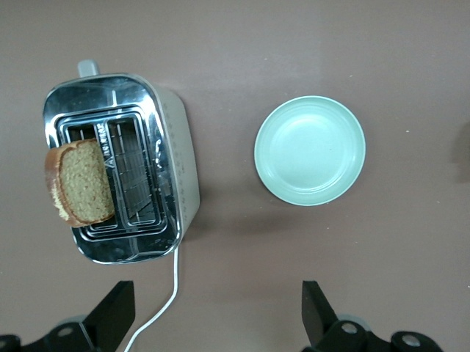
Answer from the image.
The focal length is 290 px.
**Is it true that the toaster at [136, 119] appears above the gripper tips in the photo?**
Yes

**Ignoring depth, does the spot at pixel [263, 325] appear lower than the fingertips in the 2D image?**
Yes

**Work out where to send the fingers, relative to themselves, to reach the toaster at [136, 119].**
Left 115 millimeters / up 120 millimeters / forward 197 millimeters

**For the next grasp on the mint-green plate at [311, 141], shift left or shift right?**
Right

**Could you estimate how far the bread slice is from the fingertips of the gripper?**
Roughly 259 millimeters

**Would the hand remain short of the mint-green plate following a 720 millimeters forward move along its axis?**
No

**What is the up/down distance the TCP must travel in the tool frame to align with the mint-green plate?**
Up 100 millimeters

